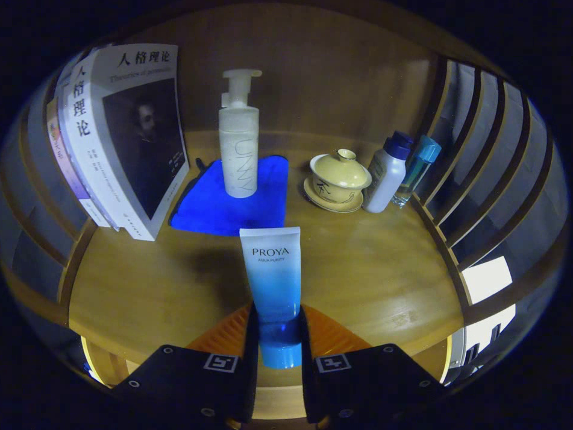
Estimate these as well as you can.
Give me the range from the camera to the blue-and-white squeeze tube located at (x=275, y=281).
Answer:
10.8 cm
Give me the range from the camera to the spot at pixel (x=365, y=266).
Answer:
21.0 cm
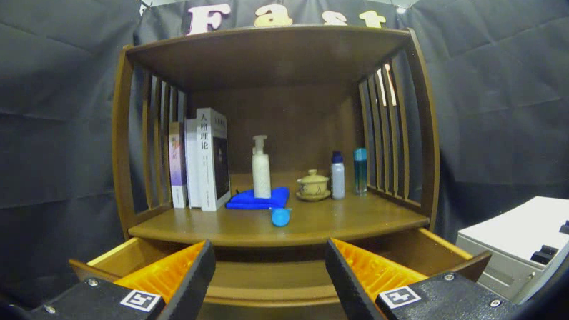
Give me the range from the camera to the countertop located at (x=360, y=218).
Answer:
41.6 cm
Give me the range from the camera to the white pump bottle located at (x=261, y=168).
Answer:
58.4 cm
